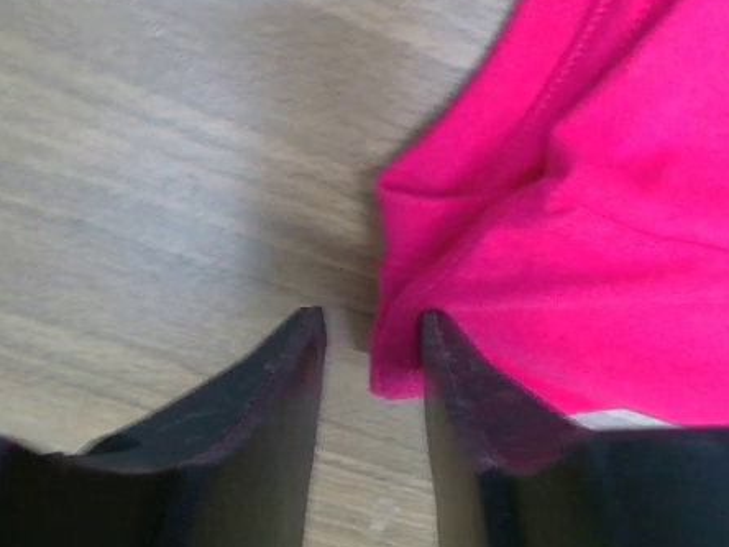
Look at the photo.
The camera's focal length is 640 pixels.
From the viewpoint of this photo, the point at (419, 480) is 19.1 centimetres away.
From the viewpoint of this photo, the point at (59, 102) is 14.6 centimetres away.
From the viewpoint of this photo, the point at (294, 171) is 15.4 centimetres away.
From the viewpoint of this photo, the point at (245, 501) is 7.4 centimetres away.
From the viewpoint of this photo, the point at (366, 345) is 17.3 centimetres away.
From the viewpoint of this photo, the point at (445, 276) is 15.7 centimetres away.
